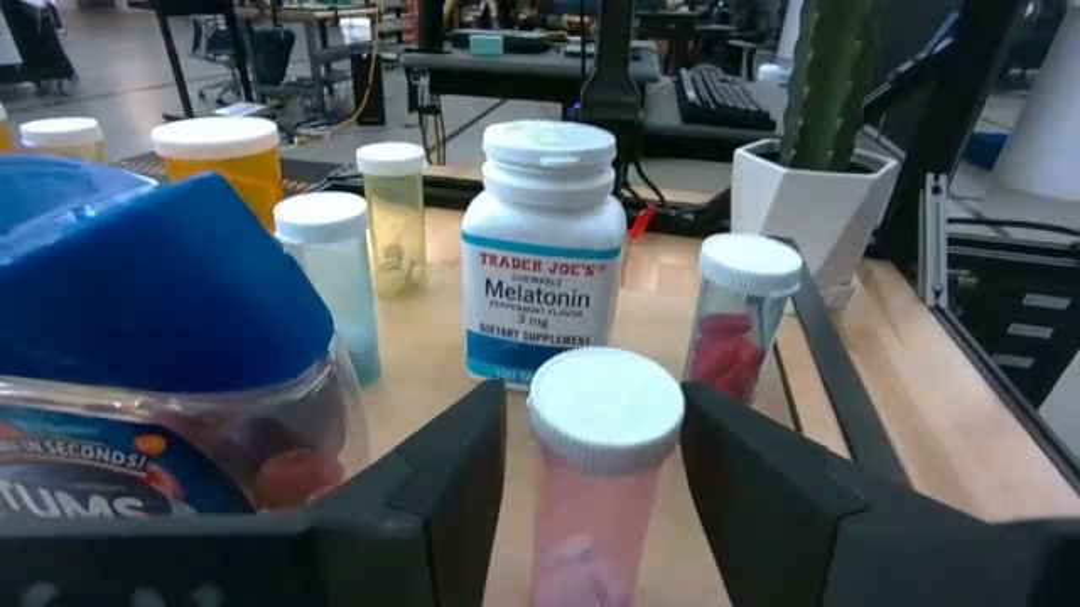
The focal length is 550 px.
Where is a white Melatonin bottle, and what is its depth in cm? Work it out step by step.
Pixel: (544, 253)
Edges: (461, 253), (623, 253)
Span in pixels = 623 - 461 = 162 px
Physical span ≈ 4.9 cm
Depth = focal length * physical span / span in pixels = 550 * 4.9 / 162 = 16.6 cm
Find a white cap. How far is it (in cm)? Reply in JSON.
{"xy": [604, 456], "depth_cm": 8.1}
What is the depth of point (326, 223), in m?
0.155
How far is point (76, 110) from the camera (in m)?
4.115
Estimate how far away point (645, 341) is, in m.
0.216
